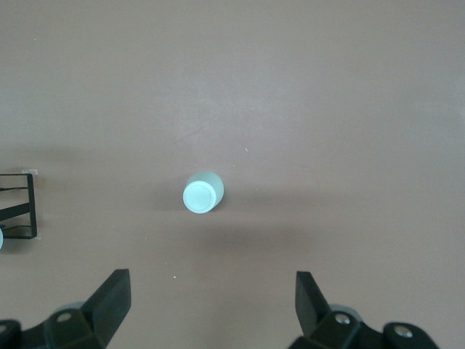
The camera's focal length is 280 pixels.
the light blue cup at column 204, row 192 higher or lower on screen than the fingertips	higher
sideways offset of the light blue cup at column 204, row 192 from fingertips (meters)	0.036 to the left
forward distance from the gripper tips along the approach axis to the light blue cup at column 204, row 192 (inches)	12.3
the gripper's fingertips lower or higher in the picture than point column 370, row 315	higher
